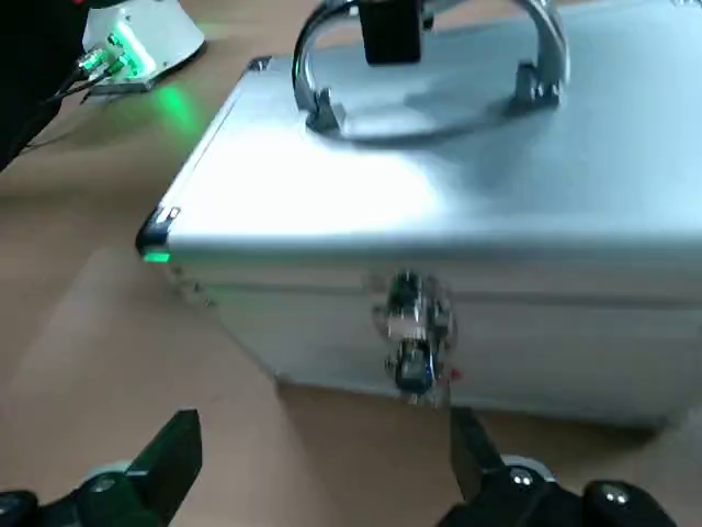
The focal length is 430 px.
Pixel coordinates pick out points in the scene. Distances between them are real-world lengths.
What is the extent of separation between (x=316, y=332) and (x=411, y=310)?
66 millimetres

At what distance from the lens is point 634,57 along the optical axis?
18.1cm

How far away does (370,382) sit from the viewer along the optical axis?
256 mm

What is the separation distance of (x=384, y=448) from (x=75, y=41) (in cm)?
85.8

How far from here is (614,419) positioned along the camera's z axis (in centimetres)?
22.3

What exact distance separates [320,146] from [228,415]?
202 millimetres

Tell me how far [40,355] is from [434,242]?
1.324 feet

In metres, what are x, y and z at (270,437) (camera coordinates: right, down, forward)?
(-0.054, 0.113, 0.279)

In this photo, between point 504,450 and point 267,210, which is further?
point 504,450

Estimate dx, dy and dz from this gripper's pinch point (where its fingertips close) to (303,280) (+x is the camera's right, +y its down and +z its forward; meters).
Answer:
(-0.012, -0.048, 0.024)

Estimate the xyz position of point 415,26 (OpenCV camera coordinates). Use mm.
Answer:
(26, -99, 175)

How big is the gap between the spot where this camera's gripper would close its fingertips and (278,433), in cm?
14.2

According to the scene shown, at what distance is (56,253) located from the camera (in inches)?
18.92

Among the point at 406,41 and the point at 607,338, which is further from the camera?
the point at 406,41

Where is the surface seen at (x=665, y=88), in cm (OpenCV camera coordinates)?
(12.2, -6.9, 16.5)

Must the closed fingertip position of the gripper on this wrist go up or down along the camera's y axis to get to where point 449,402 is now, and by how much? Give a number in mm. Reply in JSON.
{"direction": "down", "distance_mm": 27}

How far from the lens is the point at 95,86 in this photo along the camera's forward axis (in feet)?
2.411

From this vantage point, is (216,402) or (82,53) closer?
(216,402)

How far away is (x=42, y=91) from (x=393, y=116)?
766 millimetres

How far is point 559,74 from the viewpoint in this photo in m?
0.173

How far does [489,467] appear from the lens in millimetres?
104

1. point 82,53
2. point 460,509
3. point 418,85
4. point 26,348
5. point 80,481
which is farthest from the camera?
point 82,53

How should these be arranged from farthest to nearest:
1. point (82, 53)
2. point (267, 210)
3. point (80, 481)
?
1. point (82, 53)
2. point (80, 481)
3. point (267, 210)

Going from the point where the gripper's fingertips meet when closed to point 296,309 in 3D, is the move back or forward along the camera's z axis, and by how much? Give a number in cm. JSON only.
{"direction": "forward", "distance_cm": 4.3}

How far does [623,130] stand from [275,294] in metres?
0.155

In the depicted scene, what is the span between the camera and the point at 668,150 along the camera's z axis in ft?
0.482

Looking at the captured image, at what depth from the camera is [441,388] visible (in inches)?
9.29
